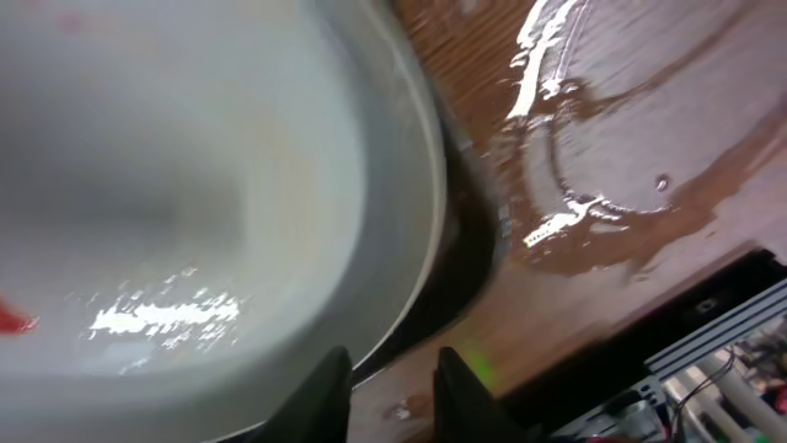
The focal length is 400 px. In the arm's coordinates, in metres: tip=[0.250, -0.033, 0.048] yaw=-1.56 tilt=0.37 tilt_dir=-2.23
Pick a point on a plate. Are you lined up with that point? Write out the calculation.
Plate: at (221, 185)
Where the gripper would land: (343, 225)
Error right in the image ≈ -0.035 m
Error up in the image ≈ 0.022 m
Image right, in the arm's axes = (cos(yaw), sin(yaw)) = (cos(-1.56), sin(-1.56)) = (0.011, -1.000)
Image up, in the arm's axes = (-sin(yaw), cos(yaw)) = (1.000, 0.011)
Move = error right · image right + error up · image up = -0.035 · (0.011, -1.000) + 0.022 · (1.000, 0.011) = (0.022, 0.035) m
Target = tip + move = (0.250, -0.033) + (0.022, 0.035) = (0.272, 0.002) m
Length of the move = √(0.022² + 0.035²) = 0.041 m
Lined up (within 0.02 m)? 0.041 ≥ 0.02, so no
